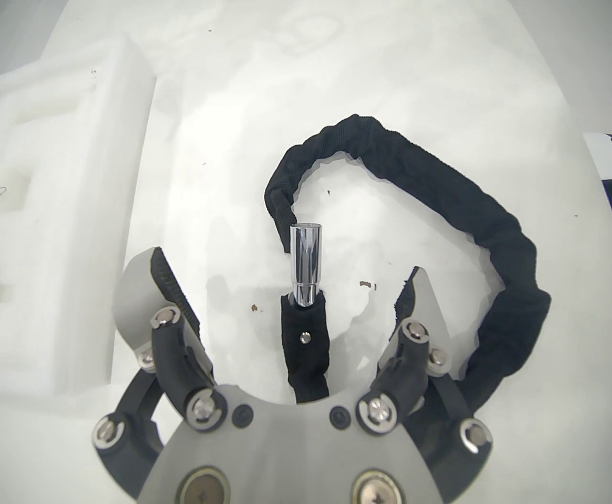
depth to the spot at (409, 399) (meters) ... 0.067
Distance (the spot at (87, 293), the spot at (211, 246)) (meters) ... 0.090
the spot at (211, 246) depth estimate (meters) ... 0.181
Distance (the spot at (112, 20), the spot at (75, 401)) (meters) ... 0.444
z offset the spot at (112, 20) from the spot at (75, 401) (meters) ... 0.102
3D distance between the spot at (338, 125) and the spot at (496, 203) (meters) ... 0.118
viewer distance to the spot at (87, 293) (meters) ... 0.153
